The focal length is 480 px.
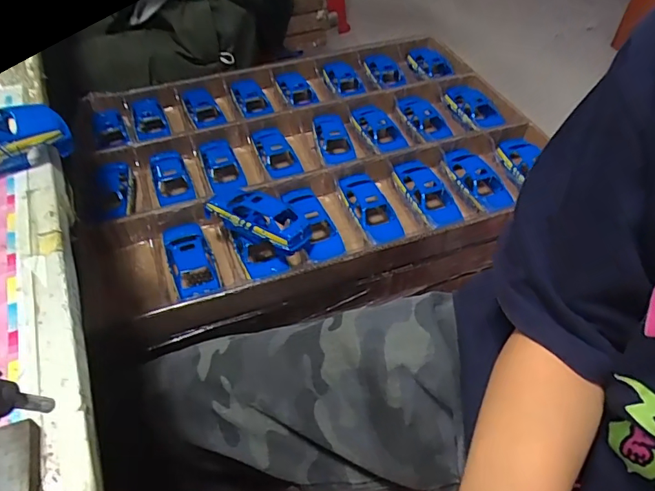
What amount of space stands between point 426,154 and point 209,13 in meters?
0.469

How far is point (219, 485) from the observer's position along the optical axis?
1.722ft

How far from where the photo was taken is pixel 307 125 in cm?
76.7

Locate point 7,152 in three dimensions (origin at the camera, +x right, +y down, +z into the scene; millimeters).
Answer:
(-222, -65, 334)

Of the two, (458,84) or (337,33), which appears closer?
(458,84)

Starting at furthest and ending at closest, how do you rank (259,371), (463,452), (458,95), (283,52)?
(283,52), (458,95), (259,371), (463,452)

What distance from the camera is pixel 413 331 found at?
0.446 m

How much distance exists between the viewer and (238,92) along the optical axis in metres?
0.799

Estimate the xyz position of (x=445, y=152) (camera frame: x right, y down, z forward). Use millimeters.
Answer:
(166, -131, 678)

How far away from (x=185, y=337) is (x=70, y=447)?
0.306m

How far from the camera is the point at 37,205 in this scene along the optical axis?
1.069ft

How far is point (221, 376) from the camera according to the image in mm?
452

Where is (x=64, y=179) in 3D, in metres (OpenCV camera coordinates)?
(-0.196, -0.049, 0.360)

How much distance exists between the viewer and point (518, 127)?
705mm

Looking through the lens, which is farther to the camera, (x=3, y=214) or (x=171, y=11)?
(x=171, y=11)

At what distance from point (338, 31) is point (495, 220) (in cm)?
164.5

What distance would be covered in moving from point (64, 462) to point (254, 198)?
37.6 cm

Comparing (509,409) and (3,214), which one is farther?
(3,214)

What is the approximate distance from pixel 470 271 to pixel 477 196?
10.2 centimetres

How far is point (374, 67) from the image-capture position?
2.925 feet

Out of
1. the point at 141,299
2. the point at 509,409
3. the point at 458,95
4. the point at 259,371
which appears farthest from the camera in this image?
the point at 458,95

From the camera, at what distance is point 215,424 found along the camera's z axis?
450 millimetres

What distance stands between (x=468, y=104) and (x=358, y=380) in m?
0.520
